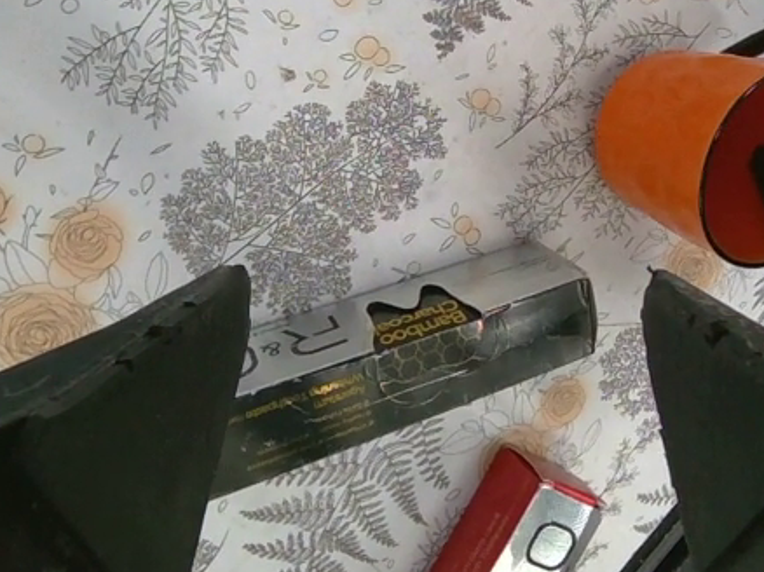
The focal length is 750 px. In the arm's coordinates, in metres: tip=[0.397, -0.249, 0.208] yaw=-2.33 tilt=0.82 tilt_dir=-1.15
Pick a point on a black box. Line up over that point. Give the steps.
Black box: pixel (407, 346)
Spot straight below the gripper: (277, 174)
Gap right in the image ~ 0.043 m
Gap up in the image ~ -0.068 m
Image right, in the arm's axes = (cos(yaw), sin(yaw)) = (cos(-2.33), sin(-2.33)) = (-0.688, -0.725)
Image up, in the arm's axes = (-sin(yaw), cos(yaw)) = (0.725, -0.688)
Move = gap right * image right + gap up * image up = 0.043 * (-0.688, -0.725) + (-0.068) * (0.725, -0.688) = (-0.079, 0.016) m
Target = tip + move = (0.397, -0.249) + (-0.079, 0.016) = (0.318, -0.233) m
Length of the move = sqrt((-0.079)**2 + 0.016**2) = 0.081 m
Lined up before moving (within 0.02 m)? 0.081 >= 0.02, so no
